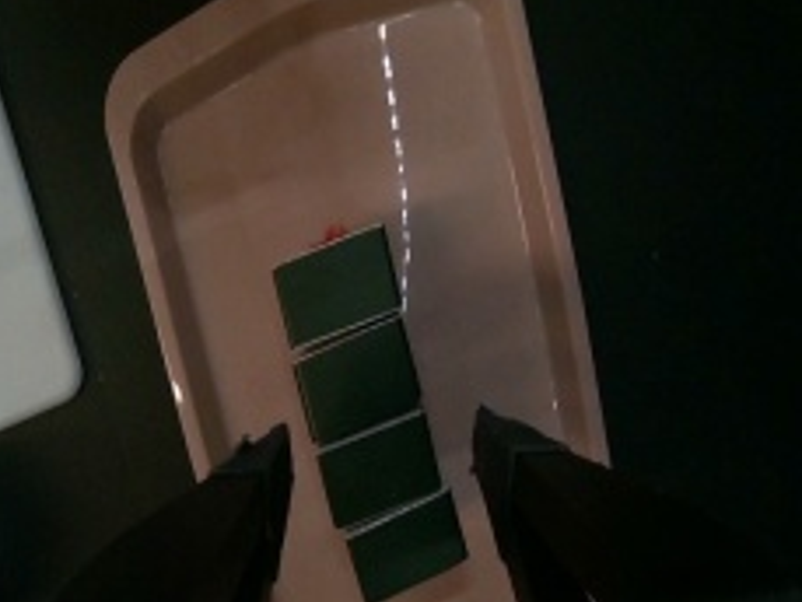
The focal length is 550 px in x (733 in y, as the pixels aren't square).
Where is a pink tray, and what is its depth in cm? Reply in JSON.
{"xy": [208, 148], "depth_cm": 19.8}
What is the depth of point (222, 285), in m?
0.205
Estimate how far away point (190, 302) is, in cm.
20.5
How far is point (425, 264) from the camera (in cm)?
20.4
